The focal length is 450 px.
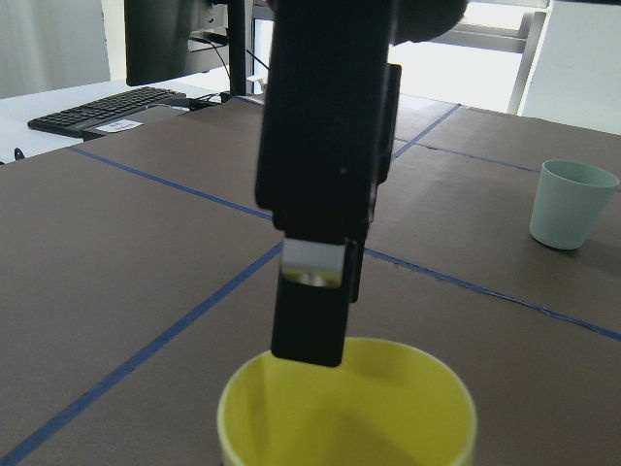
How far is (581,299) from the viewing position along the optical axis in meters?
0.43

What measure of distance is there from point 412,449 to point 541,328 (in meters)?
0.29

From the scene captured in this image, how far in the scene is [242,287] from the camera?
0.40 metres

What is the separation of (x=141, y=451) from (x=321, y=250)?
215 mm

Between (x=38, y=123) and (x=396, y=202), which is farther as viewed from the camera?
(x=38, y=123)

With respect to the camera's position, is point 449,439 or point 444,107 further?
point 444,107

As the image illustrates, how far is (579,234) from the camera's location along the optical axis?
0.50m

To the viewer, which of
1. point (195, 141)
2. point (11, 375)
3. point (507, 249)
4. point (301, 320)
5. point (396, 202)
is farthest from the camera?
point (195, 141)

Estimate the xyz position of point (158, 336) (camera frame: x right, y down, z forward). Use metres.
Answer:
(-0.115, 0.077, 0.341)

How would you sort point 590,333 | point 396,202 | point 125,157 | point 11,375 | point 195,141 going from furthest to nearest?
point 195,141
point 125,157
point 396,202
point 590,333
point 11,375

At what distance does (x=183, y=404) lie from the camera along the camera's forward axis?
0.952 ft

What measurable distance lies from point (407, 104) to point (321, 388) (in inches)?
39.27

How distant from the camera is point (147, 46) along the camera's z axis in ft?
2.79

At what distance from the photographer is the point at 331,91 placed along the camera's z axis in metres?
0.10

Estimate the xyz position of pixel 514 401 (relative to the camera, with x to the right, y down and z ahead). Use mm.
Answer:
(143, 117, 315)

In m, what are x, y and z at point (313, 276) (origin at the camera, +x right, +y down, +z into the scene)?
(0.001, 0.011, 0.117)

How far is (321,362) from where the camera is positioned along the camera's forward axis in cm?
12.7

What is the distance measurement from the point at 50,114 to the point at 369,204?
1.13 metres

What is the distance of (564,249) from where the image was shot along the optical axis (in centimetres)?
50.7

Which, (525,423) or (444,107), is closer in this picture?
(525,423)

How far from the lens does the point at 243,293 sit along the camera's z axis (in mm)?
395

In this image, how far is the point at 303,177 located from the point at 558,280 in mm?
440

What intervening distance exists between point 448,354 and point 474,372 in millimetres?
23
